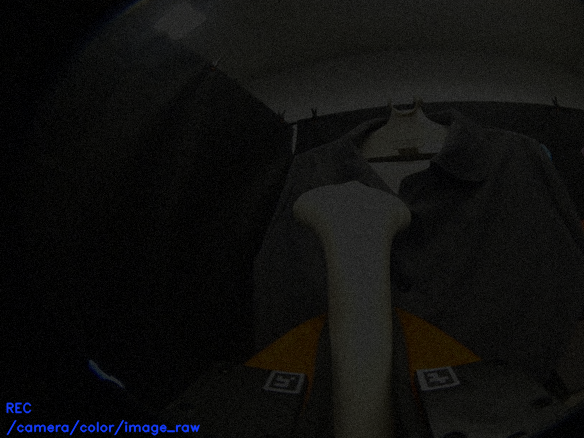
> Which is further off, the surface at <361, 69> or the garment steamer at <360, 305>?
The surface at <361, 69>
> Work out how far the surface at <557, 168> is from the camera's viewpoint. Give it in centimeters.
50.0 cm
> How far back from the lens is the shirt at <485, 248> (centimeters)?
18.6 cm
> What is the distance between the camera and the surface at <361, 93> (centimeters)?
163.9 cm
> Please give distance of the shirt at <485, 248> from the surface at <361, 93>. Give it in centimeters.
193.2 cm
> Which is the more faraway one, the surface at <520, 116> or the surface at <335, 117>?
The surface at <335, 117>
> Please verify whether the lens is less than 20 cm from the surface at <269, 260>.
Nope
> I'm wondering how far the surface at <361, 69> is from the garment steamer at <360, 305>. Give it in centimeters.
237.8 cm
